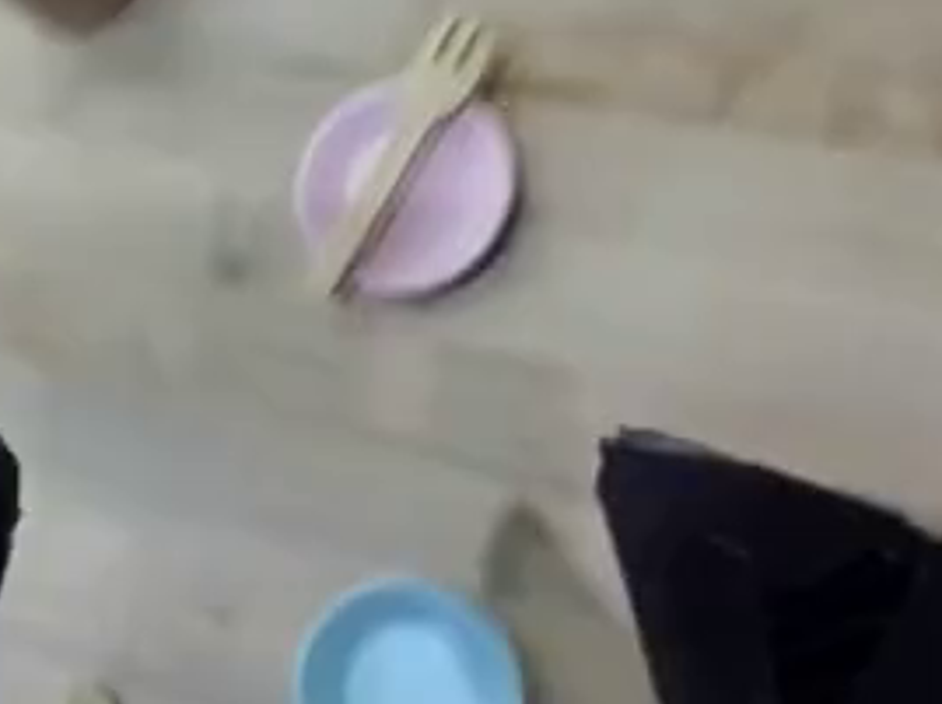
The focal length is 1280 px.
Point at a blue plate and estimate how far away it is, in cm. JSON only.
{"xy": [411, 681], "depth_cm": 43.6}
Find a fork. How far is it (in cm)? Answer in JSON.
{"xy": [442, 78], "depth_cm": 45.7}
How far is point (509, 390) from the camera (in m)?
0.444
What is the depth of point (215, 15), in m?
0.503
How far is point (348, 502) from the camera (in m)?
0.457
